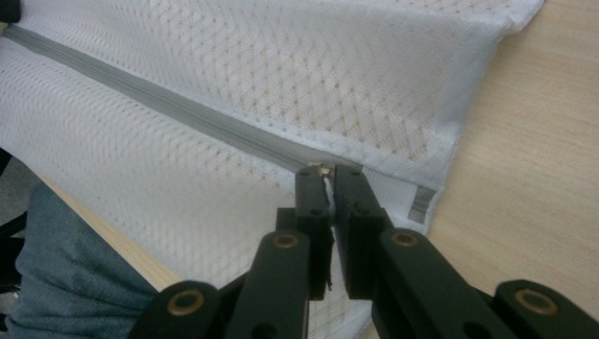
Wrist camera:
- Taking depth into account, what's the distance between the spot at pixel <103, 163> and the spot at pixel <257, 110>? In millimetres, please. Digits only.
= 119
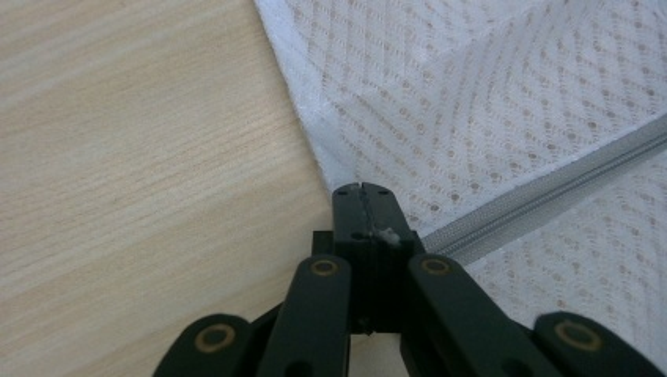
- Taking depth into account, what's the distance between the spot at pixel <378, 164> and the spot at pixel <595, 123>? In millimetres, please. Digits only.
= 85
